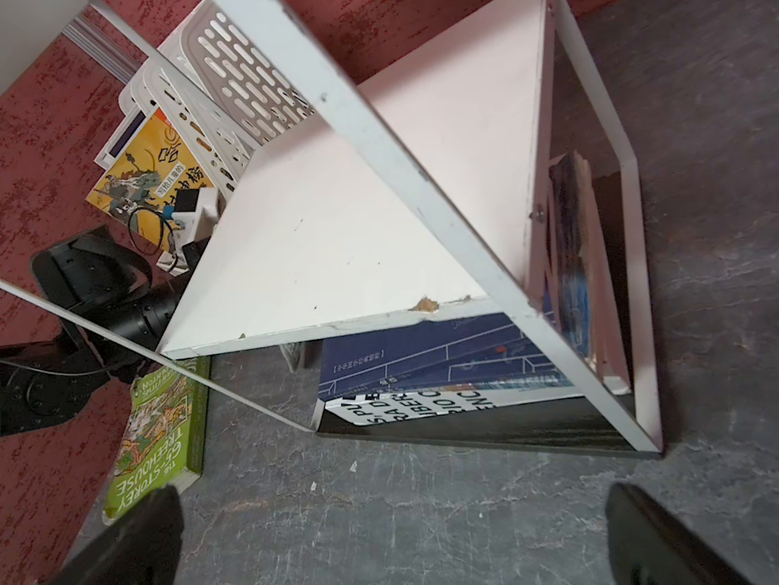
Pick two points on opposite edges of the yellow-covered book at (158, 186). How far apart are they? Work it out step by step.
Actual size ~ 13.8 cm
Opposite edges: (128, 227), (188, 148)
Apparent size = sqrt((188 - 128)**2 + (227 - 148)**2) = 99 px
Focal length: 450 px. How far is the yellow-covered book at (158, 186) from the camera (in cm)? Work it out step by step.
Depth = focal length * actual size / apparent size = 450 * 13.8 / 99 = 62.7 cm
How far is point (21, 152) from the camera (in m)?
0.708
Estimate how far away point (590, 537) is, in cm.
25.5
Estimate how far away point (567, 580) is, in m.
0.251
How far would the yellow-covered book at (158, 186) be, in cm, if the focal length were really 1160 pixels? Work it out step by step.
Depth = focal length * actual size / apparent size = 1160 * 13.8 / 99 = 161.7 cm
